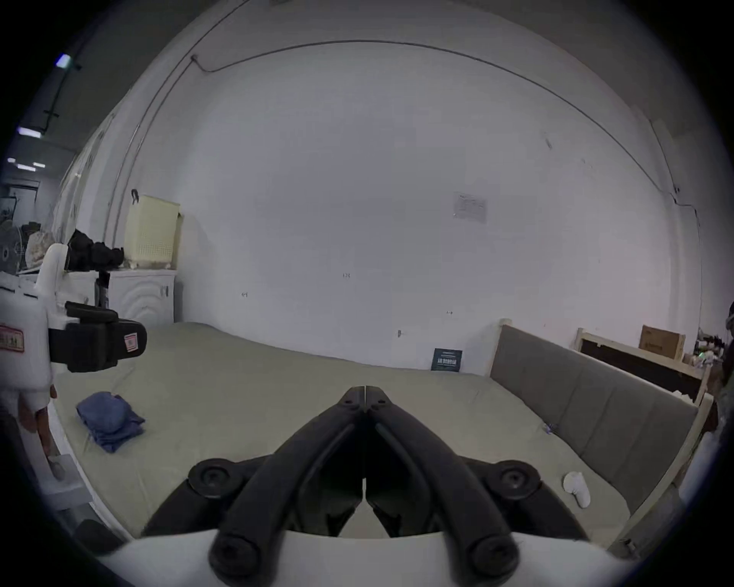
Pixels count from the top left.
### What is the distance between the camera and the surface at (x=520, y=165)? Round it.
106 centimetres

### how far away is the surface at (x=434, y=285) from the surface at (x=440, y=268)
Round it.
10 centimetres

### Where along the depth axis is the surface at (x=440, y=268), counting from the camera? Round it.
115 centimetres

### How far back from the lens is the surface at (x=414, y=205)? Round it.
114 centimetres

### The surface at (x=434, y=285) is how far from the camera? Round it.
116 centimetres

